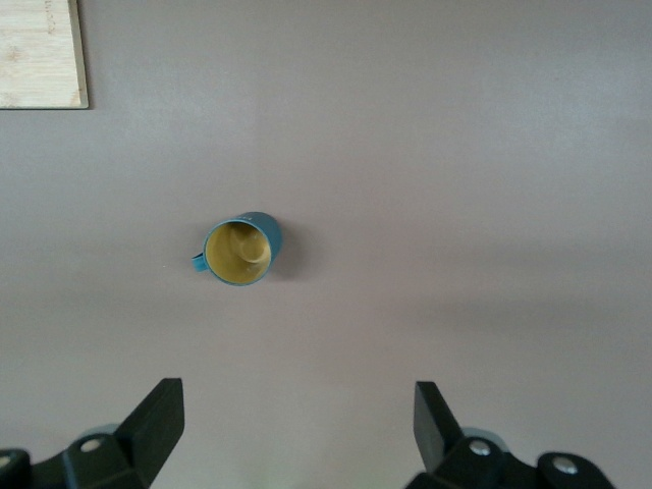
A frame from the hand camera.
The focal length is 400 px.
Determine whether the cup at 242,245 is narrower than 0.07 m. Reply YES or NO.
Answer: NO
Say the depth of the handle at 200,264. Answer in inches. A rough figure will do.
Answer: 20 in
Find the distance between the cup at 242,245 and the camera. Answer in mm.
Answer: 563 mm
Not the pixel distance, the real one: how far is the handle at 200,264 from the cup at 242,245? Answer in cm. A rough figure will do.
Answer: 7 cm
